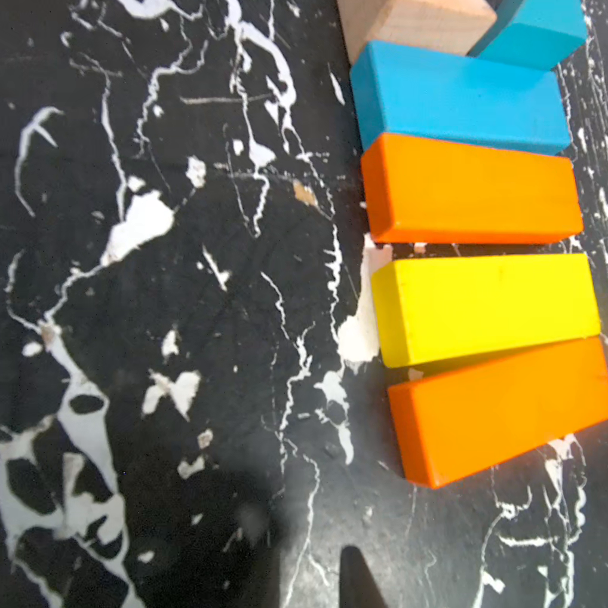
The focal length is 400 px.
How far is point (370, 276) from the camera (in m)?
0.132
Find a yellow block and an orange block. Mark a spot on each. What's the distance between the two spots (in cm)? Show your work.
Yellow block: pixel (453, 307), depth: about 12.2 cm
Orange block: pixel (481, 414), depth: about 12.3 cm
Difference in the image plane: about 3.2 cm
Depth difference = 12.3 - 12.2 = 0.1 cm
Total distance = sqrt(difference in the image plane^2 + depth difference^2) = sqrt(3.2^2 + 0.1^2) = 3.2 cm
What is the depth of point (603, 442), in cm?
16.6
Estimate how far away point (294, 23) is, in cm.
13.4
